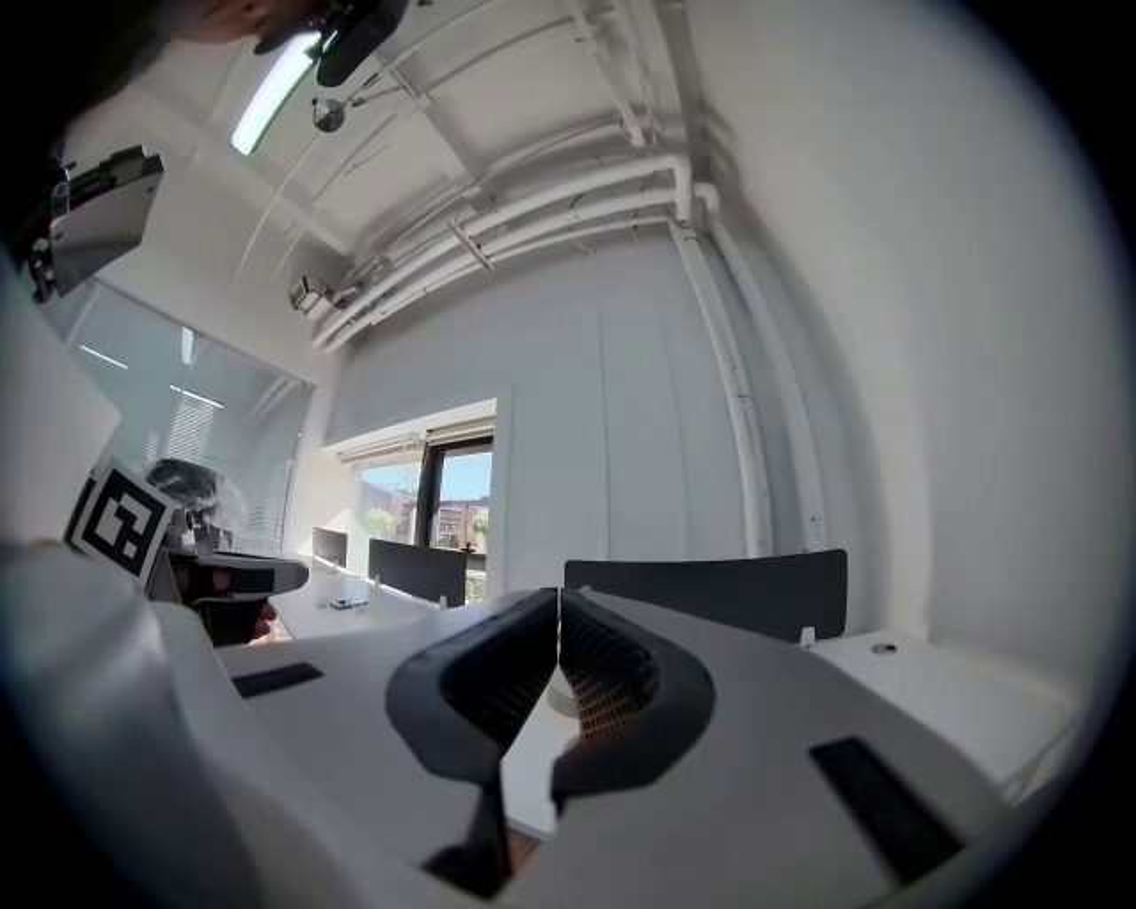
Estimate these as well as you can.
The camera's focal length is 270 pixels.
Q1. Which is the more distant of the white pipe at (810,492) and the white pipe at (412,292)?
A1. white pipe at (412,292)

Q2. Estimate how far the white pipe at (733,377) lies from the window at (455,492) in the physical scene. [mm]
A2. 1627

